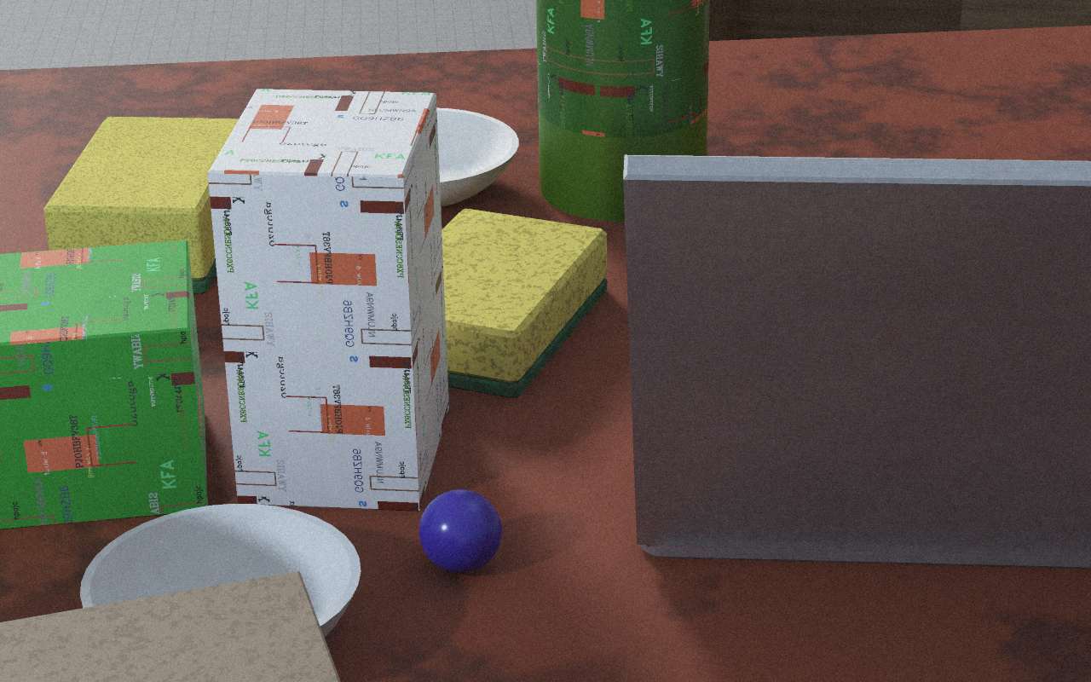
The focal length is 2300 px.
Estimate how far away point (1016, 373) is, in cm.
66.6
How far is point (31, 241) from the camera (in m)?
1.009
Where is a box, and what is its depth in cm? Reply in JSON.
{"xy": [332, 297], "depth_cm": 76.8}
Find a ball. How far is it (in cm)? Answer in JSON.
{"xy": [460, 531], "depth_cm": 75.3}
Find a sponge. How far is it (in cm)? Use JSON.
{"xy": [142, 188], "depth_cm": 96.2}
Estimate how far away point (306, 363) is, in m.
0.781
